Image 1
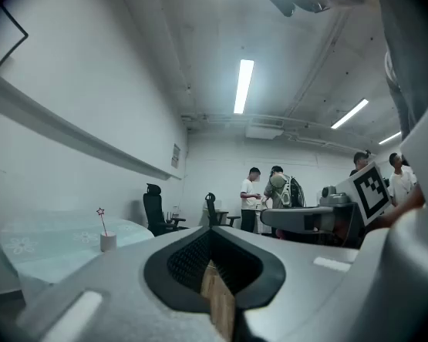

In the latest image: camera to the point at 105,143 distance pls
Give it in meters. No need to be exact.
0.9
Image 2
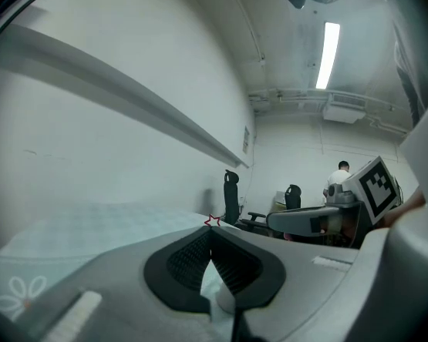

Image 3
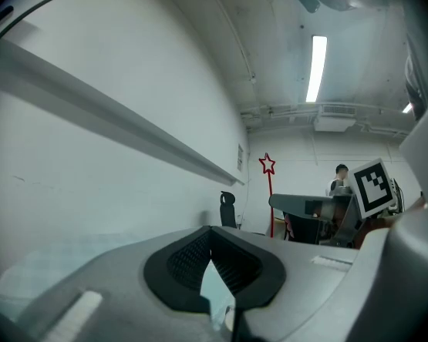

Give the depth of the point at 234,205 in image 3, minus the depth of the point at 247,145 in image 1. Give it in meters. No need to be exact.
-1.0
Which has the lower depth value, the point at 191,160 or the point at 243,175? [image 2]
point at 191,160
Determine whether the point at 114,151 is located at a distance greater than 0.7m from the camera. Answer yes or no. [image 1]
yes
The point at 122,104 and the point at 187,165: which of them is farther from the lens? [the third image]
point at 187,165
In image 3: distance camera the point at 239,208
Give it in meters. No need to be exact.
2.6
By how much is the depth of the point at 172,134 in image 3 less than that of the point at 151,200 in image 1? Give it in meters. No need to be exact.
0.7
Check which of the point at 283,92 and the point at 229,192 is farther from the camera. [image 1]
point at 229,192
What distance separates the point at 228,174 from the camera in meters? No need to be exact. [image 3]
2.0
